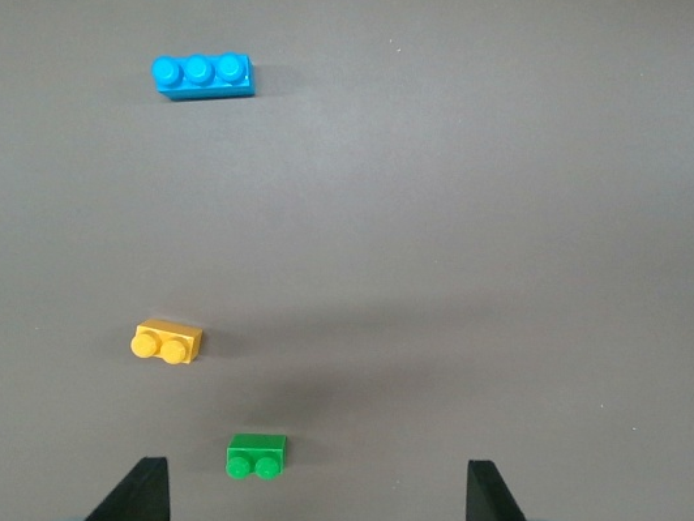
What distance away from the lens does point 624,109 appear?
575mm

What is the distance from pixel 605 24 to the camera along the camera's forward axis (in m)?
0.56

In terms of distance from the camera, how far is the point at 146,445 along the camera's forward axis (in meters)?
0.60

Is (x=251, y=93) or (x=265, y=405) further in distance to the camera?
(x=265, y=405)

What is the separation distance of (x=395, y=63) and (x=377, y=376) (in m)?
0.36

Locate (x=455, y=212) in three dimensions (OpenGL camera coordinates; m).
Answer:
(0.125, 0.055, -0.581)

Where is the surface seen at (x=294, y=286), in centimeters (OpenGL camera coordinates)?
(-6.1, -3.0, -58.4)

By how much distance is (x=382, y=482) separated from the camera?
610 mm

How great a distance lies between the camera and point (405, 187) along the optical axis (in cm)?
57.7

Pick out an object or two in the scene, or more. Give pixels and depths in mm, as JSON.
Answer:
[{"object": "yellow block", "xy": [168, 341], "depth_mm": 538}]

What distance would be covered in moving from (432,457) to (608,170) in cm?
39.9

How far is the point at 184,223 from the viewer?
1.880 ft

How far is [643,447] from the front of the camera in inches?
24.29

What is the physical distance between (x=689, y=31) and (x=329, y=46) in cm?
40.4

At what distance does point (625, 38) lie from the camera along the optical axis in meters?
0.57

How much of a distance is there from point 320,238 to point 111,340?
269 millimetres
